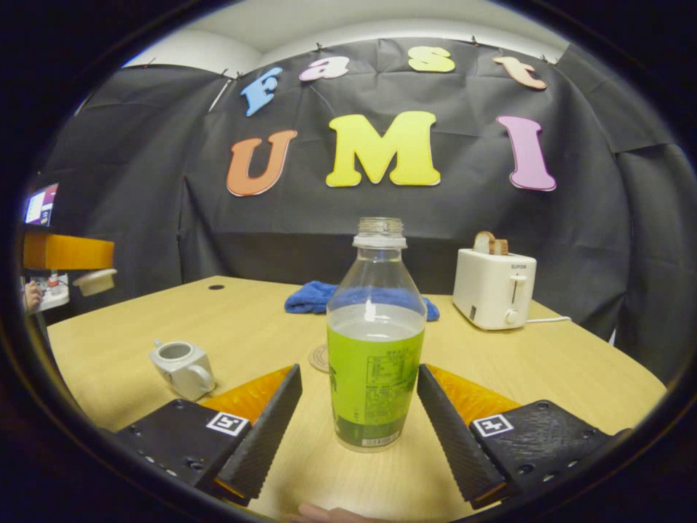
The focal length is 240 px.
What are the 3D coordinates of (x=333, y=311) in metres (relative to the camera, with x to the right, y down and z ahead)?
(-0.009, 0.033, 0.131)

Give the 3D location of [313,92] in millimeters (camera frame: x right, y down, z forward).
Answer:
(-168, -828, 750)

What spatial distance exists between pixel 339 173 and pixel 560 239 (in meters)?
0.74

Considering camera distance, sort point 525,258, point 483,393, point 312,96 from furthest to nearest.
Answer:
point 312,96 → point 525,258 → point 483,393

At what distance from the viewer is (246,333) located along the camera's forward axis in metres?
0.37

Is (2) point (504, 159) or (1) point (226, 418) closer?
(1) point (226, 418)

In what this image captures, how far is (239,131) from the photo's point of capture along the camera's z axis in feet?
2.92

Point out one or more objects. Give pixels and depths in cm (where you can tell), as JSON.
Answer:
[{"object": "water bottle", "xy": [374, 349]}, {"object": "teapot lid", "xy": [94, 281]}, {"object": "white teapot", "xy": [181, 368], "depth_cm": 16.0}]

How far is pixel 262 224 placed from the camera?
0.81 m

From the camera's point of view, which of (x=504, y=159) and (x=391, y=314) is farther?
(x=504, y=159)

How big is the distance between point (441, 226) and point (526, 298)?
33.3cm

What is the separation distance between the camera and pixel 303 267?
2.481 feet

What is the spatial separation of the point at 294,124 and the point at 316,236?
1.819ft

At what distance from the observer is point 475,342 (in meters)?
0.34

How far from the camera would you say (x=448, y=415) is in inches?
3.12

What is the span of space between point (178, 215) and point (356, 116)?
977mm

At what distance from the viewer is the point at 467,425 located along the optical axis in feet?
0.22

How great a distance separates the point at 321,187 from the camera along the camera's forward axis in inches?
28.64
